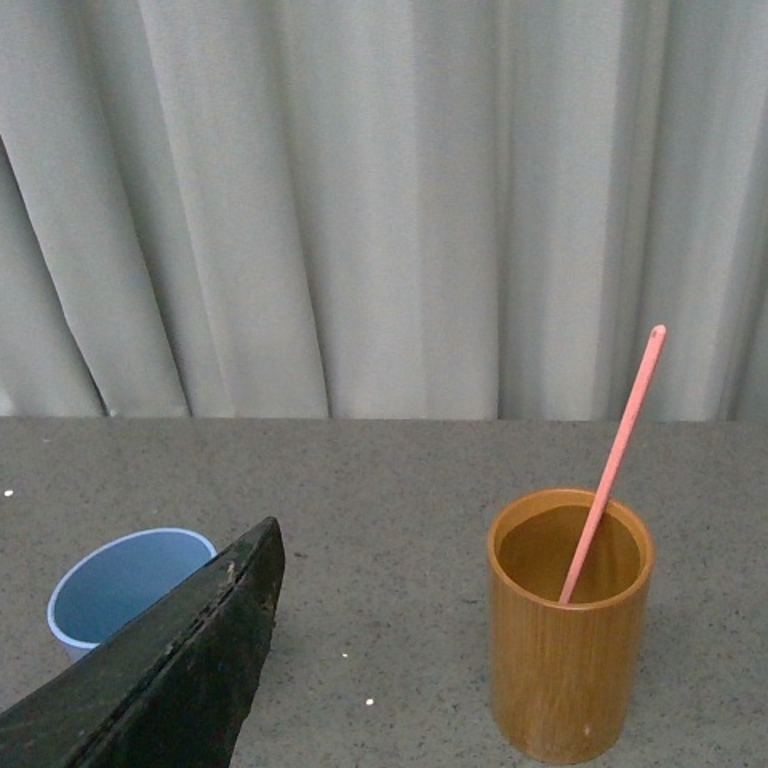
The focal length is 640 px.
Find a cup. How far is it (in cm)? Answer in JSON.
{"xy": [564, 660], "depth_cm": 29.6}
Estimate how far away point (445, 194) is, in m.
0.523
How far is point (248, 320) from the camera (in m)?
0.583
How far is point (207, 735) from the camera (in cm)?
7.8
